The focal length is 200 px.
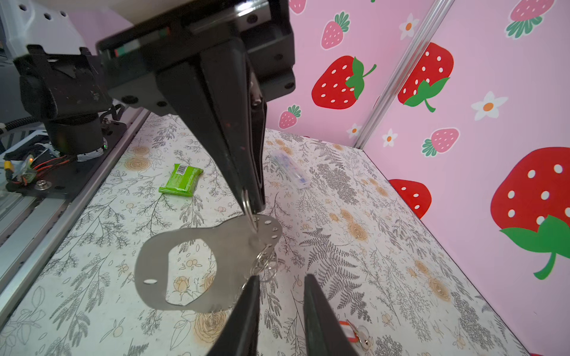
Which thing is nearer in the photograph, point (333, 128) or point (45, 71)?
point (45, 71)

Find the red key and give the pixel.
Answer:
(346, 331)

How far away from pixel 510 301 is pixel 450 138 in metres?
0.356

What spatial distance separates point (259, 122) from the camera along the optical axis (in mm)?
141

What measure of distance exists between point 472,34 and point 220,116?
0.746m

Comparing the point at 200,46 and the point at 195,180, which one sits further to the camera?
the point at 195,180

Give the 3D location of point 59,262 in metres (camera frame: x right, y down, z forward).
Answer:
(-0.253, 0.095, 0.227)

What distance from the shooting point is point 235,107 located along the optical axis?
0.098 metres

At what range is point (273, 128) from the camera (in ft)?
2.419

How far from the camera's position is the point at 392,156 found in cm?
69.4

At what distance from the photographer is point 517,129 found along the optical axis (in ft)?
1.385

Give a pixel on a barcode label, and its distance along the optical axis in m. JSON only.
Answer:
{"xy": [182, 169], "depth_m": 0.376}

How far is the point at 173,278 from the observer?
9.90 inches

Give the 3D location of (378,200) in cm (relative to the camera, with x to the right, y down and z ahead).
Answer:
(26.8, 6.9, 55.1)

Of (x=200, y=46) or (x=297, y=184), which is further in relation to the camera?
(x=297, y=184)

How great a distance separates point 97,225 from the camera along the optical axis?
0.268 meters

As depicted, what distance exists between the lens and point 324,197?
1.572 feet

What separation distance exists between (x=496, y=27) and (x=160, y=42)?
2.431ft

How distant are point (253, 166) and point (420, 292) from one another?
0.423 meters
